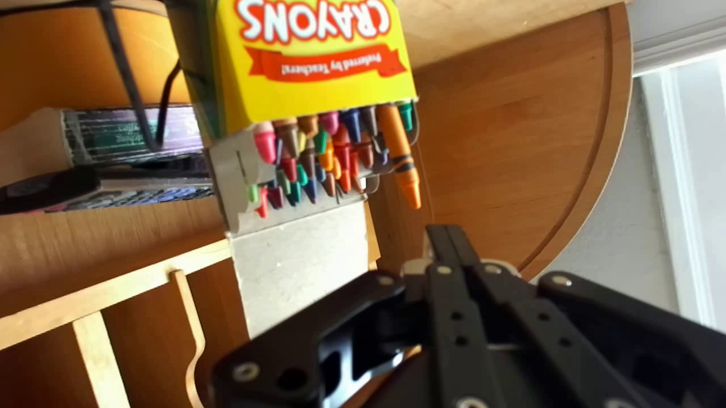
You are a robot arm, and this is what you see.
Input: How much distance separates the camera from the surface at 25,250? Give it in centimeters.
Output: About 37.1 cm.
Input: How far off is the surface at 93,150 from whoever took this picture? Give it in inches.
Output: Around 7.0 in.
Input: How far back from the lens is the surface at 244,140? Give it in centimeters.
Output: I'd say 14.0 cm.
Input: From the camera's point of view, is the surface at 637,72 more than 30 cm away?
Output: yes
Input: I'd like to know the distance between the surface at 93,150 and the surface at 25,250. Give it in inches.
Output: I'd say 10.9 in.
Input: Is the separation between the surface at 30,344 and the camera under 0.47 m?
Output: yes
